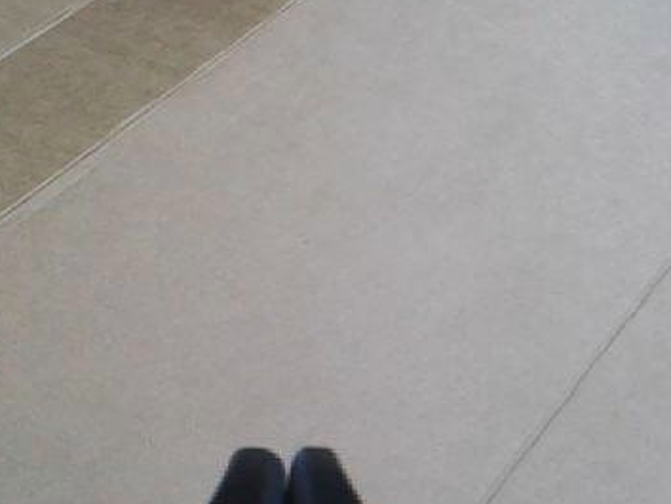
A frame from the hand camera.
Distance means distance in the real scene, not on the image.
spatial distance point column 493, row 407 to point column 364, row 202 ... 9.4 cm
point column 160, row 46 z distance from camera ... 40.5 cm
distance from camera to point column 493, row 407 ... 29.6 cm
point column 223, row 421 depth estimate ... 28.9 cm
camera-to-point column 253, row 444 distance ... 28.4 cm
Euclidean distance point column 160, row 46 to point column 223, row 421 ... 18.8 cm
front-most of point column 276, row 293, point column 639, row 6 ... point column 276, row 293
